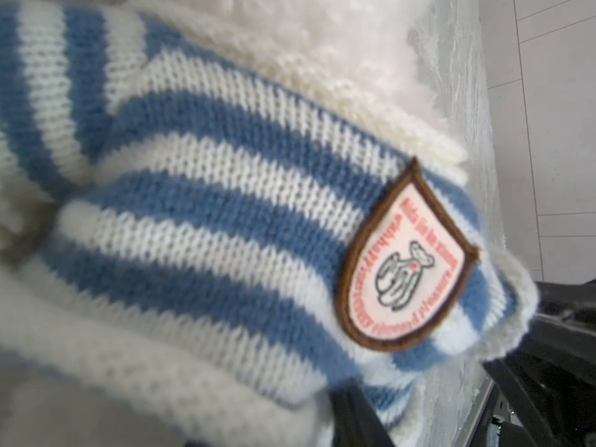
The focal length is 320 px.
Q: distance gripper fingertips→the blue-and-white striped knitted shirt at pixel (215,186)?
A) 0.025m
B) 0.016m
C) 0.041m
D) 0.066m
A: D
